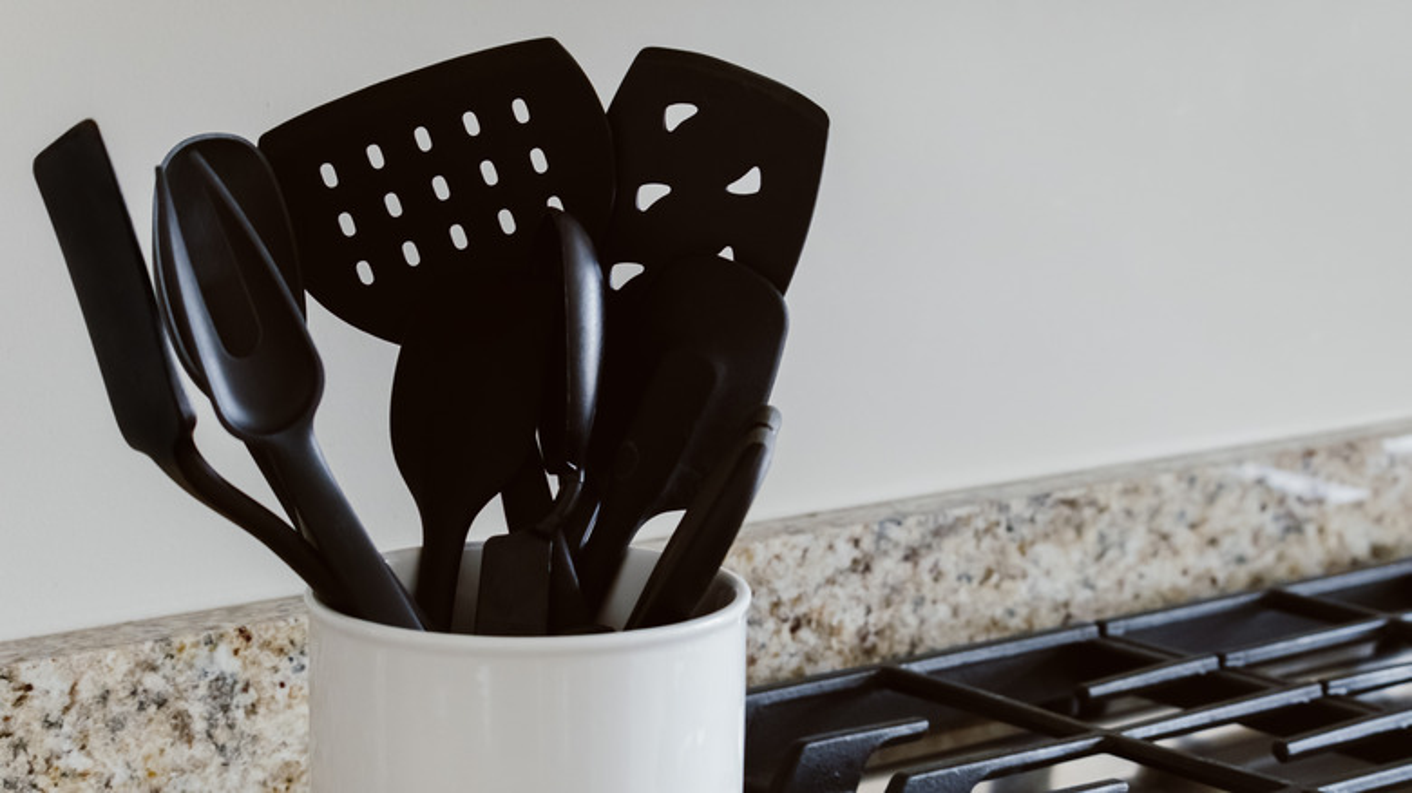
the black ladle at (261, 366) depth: 0.866 m
